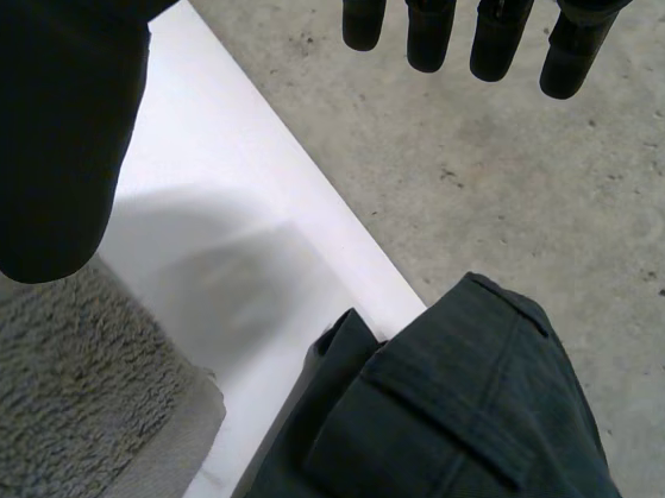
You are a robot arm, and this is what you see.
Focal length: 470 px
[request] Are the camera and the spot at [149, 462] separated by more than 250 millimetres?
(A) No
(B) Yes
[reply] (A)
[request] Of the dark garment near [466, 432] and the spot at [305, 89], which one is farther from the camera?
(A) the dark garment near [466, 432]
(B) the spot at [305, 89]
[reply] (B)
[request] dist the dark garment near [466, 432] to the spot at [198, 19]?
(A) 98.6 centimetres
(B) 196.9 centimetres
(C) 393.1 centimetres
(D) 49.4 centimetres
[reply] (D)
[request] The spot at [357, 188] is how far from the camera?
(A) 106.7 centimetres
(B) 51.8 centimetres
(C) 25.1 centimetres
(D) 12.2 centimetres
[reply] (B)
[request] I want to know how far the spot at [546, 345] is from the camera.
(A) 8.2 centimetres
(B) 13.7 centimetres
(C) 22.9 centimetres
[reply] (C)
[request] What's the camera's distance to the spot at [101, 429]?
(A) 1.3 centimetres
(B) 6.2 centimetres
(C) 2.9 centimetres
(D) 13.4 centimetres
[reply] (D)
